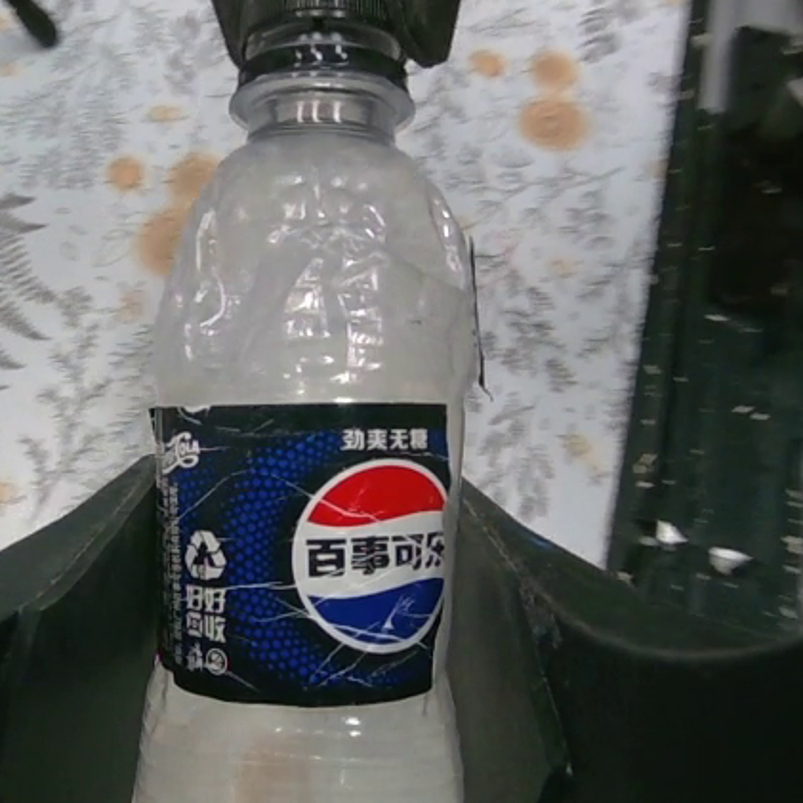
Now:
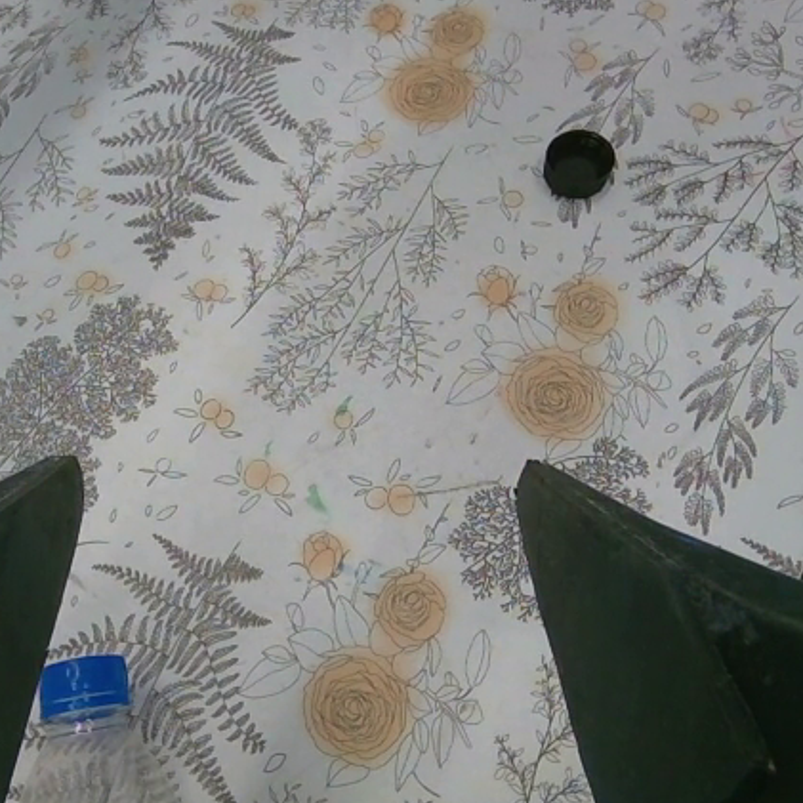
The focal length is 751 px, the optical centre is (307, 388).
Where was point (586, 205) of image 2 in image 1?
hidden
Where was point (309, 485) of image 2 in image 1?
hidden
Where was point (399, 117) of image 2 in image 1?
[157, 275]
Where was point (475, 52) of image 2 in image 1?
hidden
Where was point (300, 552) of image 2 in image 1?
hidden
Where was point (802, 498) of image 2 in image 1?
hidden
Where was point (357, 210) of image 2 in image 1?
[134, 380]
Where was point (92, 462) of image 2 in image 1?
out of view
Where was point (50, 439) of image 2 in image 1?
out of view
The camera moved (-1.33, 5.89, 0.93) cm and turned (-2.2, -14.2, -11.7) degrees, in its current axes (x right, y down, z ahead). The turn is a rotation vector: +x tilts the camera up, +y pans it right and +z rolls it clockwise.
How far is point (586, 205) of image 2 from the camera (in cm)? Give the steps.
In image 1: hidden, so can't triangulate
Depth: about 33.9 cm
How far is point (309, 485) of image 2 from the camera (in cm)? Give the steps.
In image 1: hidden, so can't triangulate
Depth: about 30.9 cm
